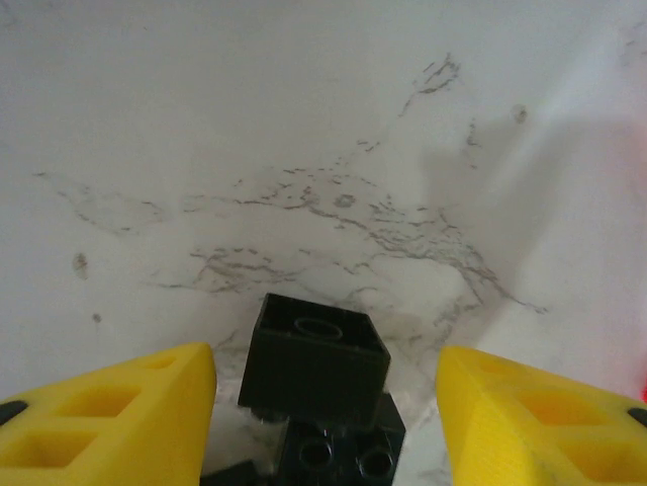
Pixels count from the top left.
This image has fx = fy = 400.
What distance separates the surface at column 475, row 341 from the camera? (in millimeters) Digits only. 123
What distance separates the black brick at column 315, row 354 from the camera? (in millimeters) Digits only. 88
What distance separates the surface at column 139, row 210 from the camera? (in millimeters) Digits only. 113
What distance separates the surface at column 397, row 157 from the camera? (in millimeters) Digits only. 115
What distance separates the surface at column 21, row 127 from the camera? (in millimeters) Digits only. 108
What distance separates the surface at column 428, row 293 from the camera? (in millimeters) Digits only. 120
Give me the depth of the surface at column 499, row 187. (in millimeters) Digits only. 117
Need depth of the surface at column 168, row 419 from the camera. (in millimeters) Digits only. 69
